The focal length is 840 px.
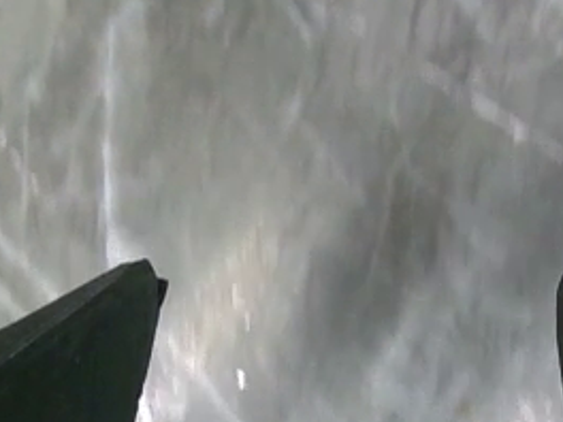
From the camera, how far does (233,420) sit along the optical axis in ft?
0.96

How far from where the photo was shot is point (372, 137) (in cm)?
29.1

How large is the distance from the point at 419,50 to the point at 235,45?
0.07 m

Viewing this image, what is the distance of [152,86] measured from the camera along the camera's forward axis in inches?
11.82

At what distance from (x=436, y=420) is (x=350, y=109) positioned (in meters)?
0.11

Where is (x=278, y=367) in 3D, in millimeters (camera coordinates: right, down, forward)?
(0, 54, 292)

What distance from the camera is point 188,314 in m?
0.30

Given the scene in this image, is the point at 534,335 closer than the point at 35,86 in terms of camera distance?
Yes

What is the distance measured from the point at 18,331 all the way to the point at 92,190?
0.19m

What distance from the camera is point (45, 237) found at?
303mm

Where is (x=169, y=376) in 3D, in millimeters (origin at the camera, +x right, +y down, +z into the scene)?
(-38, 57, 296)

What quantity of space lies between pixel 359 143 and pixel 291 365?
8.0cm

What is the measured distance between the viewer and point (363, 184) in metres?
0.29

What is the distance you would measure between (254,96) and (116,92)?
49 millimetres

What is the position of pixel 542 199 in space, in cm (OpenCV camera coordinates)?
(9.1, -0.4, 28.3)

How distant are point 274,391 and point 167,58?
12.2 centimetres

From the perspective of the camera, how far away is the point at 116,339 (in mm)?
136

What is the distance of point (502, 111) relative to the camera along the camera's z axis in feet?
0.94

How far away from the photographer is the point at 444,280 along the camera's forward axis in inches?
11.27
